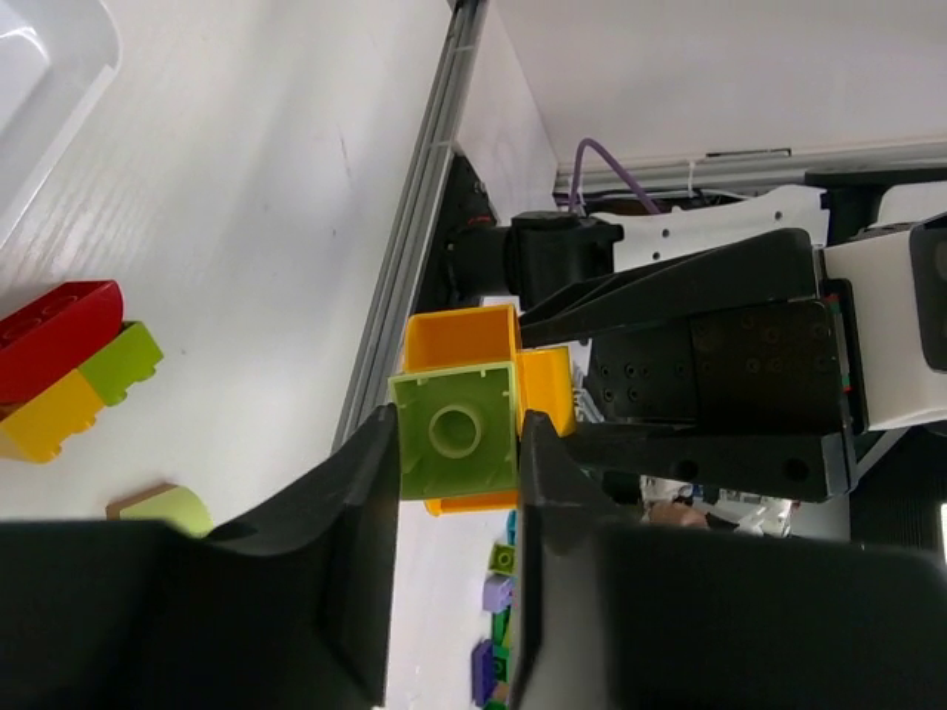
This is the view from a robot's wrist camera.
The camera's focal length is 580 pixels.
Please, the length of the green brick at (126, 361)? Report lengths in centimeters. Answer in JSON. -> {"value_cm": 3.0}
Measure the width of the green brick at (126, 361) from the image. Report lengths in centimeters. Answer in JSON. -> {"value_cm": 1.9}
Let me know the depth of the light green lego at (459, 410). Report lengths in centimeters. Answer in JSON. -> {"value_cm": 14.5}
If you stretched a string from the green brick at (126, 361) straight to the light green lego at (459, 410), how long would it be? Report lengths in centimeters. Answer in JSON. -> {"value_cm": 16.2}
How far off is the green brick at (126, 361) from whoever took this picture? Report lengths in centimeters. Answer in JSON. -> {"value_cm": 23.2}
